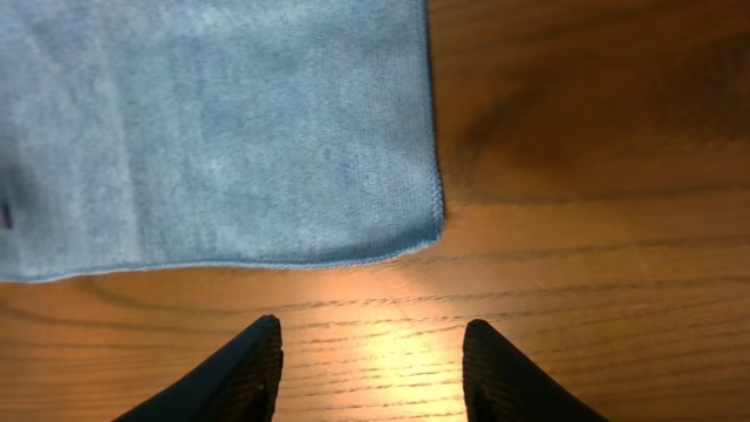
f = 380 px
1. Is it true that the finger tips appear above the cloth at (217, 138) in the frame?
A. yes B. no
B
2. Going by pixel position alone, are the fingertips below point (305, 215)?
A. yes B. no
A
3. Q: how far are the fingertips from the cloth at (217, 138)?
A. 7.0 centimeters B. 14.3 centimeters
B
